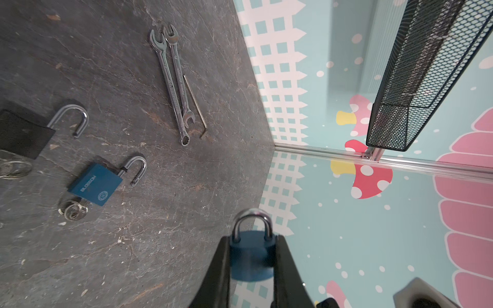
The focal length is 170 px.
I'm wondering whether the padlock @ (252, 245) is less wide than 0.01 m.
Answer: No
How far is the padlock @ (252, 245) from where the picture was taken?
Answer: 0.084 m
